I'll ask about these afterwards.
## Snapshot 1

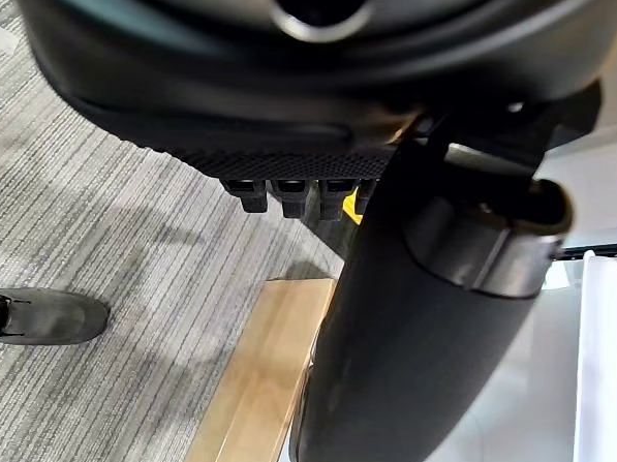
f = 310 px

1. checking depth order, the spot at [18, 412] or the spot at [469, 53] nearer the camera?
spot at [469, 53]
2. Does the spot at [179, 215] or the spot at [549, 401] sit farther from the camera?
spot at [179, 215]
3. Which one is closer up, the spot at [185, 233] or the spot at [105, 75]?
spot at [105, 75]
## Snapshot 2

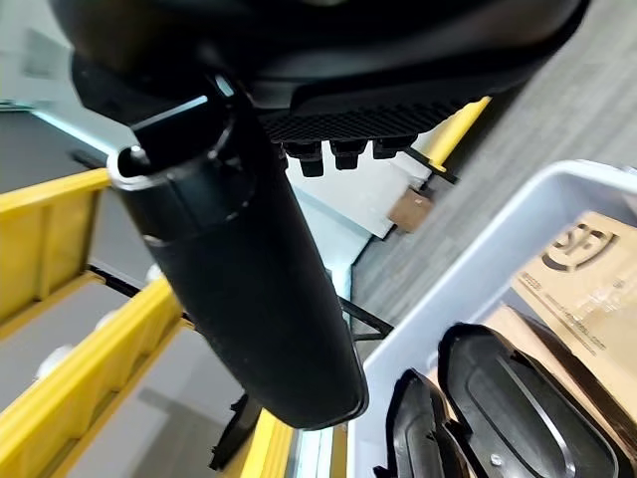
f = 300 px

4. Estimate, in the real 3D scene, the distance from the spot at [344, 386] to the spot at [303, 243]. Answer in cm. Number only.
4.6
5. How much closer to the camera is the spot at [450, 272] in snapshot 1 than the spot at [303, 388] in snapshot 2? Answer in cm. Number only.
2.0
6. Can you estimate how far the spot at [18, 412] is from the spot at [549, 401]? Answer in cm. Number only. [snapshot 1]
59.0
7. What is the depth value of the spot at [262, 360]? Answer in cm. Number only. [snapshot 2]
7.2
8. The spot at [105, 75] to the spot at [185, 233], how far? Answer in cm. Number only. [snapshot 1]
53.8
